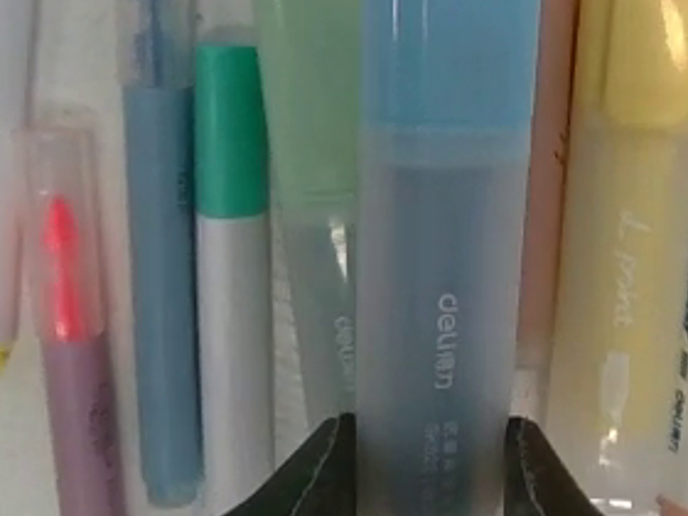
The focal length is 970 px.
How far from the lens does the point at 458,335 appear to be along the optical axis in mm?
132

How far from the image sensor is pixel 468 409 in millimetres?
136

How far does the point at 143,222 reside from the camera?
18.2 cm

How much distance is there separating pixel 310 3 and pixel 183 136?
0.116 ft

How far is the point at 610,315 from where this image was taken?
0.547ft

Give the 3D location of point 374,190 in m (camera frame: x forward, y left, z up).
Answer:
(0.130, -0.004, 0.009)

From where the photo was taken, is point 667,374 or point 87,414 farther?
point 87,414

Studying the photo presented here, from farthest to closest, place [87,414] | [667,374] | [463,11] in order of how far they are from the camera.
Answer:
1. [87,414]
2. [667,374]
3. [463,11]

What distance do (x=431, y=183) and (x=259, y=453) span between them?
0.082 meters

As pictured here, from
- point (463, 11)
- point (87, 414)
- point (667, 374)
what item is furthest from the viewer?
point (87, 414)

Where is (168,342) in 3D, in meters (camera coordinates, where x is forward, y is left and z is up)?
(0.185, 0.032, -0.016)

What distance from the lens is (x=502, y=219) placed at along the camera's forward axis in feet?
0.428

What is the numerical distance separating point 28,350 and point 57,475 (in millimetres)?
26

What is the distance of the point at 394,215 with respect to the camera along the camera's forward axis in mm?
128

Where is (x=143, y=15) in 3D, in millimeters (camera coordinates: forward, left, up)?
(176, 34, 42)

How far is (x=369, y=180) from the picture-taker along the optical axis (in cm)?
13.0

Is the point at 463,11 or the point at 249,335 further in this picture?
the point at 249,335

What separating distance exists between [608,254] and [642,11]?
0.041 m

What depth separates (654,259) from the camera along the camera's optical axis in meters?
0.166

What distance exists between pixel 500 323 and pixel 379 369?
18 mm

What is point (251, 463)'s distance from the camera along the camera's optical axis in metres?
0.187

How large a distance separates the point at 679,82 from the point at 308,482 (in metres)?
0.092
